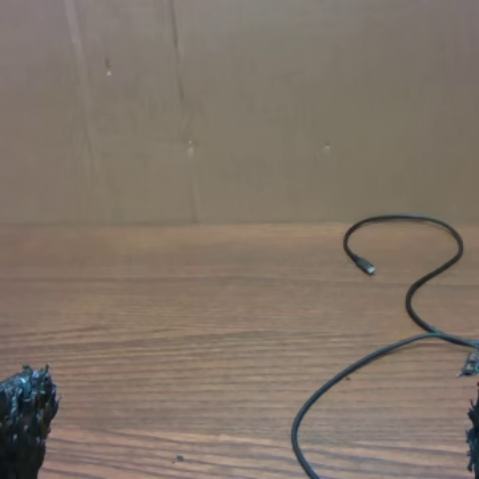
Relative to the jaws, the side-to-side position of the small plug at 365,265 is 111mm to the right.
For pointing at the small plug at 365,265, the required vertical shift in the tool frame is down.
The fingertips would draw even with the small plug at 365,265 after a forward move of 374mm.
